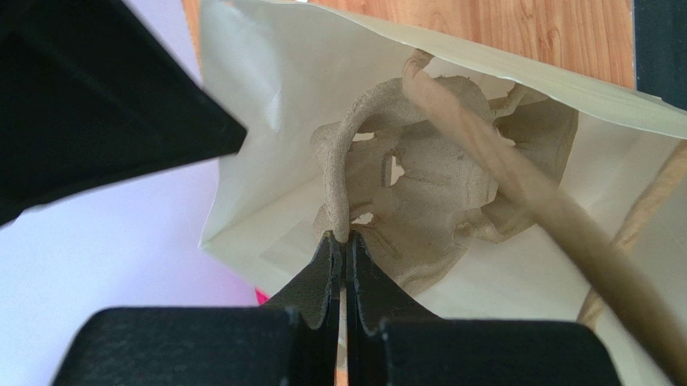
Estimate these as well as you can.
If you measured from the camera, would the point at x=165, y=197 or the point at x=641, y=151 be closer?
The point at x=641, y=151.

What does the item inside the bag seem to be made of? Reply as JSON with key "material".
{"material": "molded paper pulp"}

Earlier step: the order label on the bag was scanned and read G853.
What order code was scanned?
The scanned order code was G853.

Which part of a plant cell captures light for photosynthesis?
The chloroplast

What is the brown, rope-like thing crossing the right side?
It is a twisted handle of the white bag.

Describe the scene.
A black gripper reaches into an open white paper bag with twisted brown handles. Inside the bag is a grey-brown molded cup carrier, with its rim at the gripper's fingertips. Part of a wood-grain surface shows behind the bag.

Need to know how much deeper the point at x=145, y=208 is than the pulp cup carrier at x=438, y=191. Spell it out.
Five hundred sixteen millimetres.

